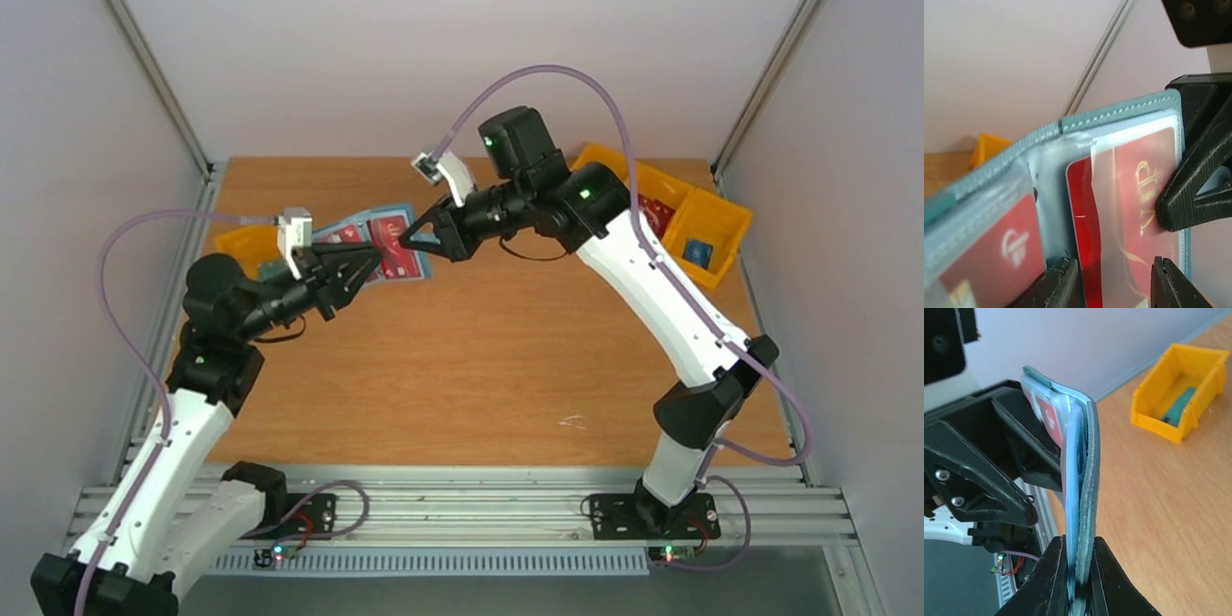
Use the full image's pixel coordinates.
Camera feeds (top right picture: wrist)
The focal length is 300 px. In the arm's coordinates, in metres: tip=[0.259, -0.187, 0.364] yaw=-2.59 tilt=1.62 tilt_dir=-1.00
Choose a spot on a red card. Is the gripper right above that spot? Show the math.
Red card: at (1122, 186)
Spot straight below the gripper: (1102, 289)
Offset right in the picture ≈ -0.009 m (measured parallel to the ground, though from here the point appears right of the landing spot)
Offset up in the picture ≈ 0.015 m
Picture right, in the arm's axes = (cos(yaw), sin(yaw)) = (cos(-2.59), sin(-2.59)) = (-0.852, -0.524)
Picture up, in the arm's axes = (-sin(yaw), cos(yaw)) = (0.524, -0.852)
Move = offset right × picture right + offset up × picture up = -0.009 × (-0.852, -0.524) + 0.015 × (0.524, -0.852) = (0.016, -0.008) m
Target = tip + move = (0.259, -0.187) + (0.016, -0.008) = (0.275, -0.195) m
Distance to move = √(0.016² + (-0.008)²) = 0.018 m
Lined up (within 0.02 m)? 0.018 < 0.02, so yes
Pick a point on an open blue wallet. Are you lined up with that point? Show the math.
Open blue wallet: at (1114, 114)
Spot straight below the gripper: (1102, 289)
Offset right in the picture ≈ -0.023 m (measured parallel to the ground, though from here the point appears right of the landing spot)
Offset up in the picture ≈ 0.016 m
Picture right, in the arm's axes = (cos(yaw), sin(yaw)) = (cos(-2.59), sin(-2.59)) = (-0.852, -0.524)
Picture up, in the arm's axes = (-sin(yaw), cos(yaw)) = (0.524, -0.852)
Move = offset right × picture right + offset up × picture up = -0.023 × (-0.852, -0.524) + 0.016 × (0.524, -0.852) = (0.028, -0.002) m
Target = tip + move = (0.259, -0.187) + (0.028, -0.002) = (0.287, -0.189) m
Distance to move = √(0.028² + (-0.002)²) = 0.028 m
Lined up (within 0.02 m)? 0.028 ≥ 0.02, so no
